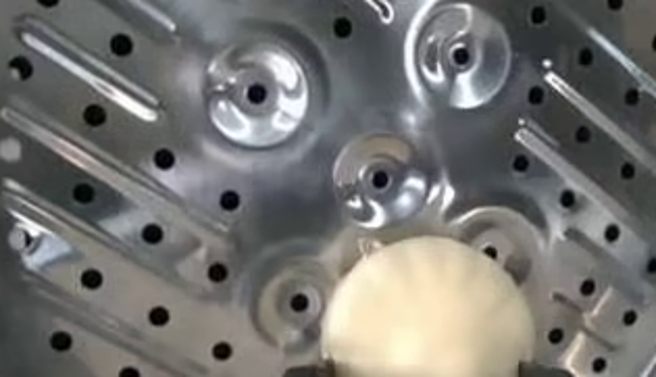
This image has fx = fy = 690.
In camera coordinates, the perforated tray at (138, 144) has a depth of 9 inches.
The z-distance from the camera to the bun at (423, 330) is 9 inches.
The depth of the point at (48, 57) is 9 inches.
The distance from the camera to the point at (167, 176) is 9 inches.
